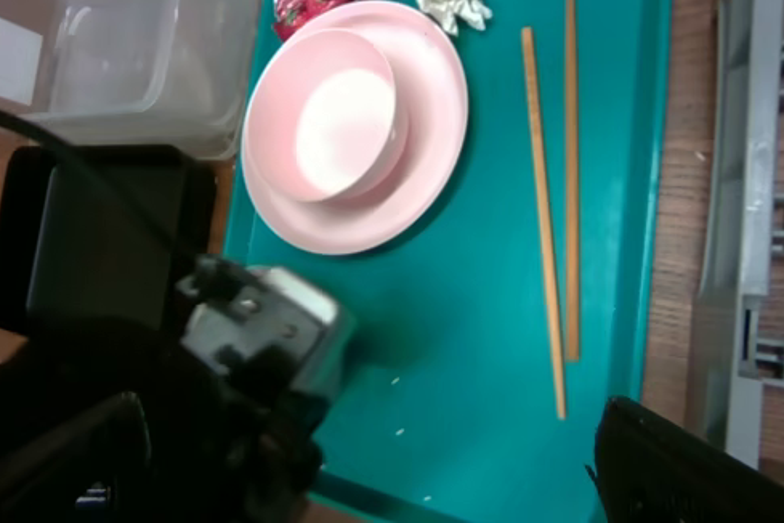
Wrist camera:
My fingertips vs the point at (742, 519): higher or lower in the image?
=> Higher.
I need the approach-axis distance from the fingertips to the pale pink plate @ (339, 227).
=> Approximately 27.0 cm.
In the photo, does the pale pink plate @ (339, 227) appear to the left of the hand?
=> Yes.
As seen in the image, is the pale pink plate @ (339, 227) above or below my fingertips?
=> Above.
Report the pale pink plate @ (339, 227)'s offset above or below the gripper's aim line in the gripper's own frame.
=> 8.1 cm down.
